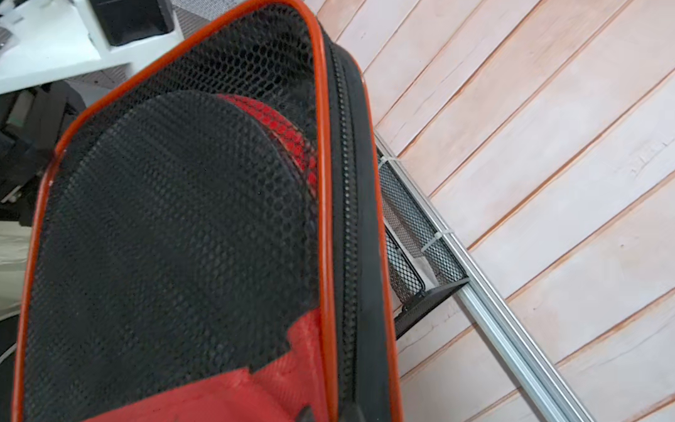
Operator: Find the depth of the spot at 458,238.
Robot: 517 mm
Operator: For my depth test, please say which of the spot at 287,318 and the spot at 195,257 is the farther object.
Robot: the spot at 195,257
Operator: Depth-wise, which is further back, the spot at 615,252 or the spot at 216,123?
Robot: the spot at 615,252
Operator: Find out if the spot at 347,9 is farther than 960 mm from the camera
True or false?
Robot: false
